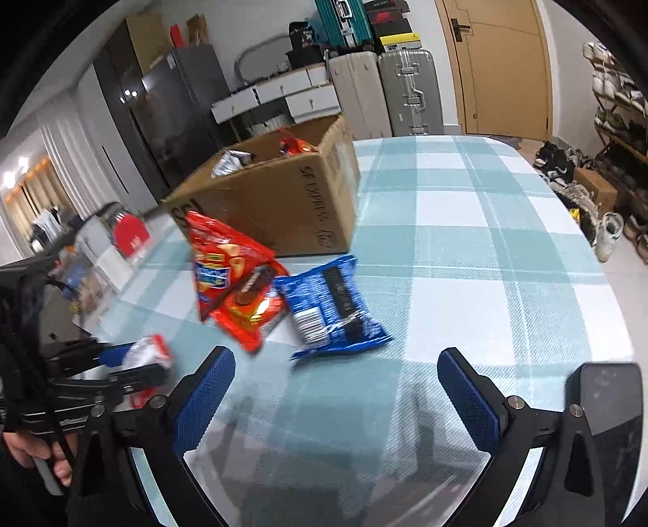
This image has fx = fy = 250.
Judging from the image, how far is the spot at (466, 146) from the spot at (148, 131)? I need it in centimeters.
266.4cm
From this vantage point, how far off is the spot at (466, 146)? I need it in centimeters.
36.0cm
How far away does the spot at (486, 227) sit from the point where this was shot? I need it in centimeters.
20.7cm
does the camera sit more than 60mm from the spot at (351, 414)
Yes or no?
yes
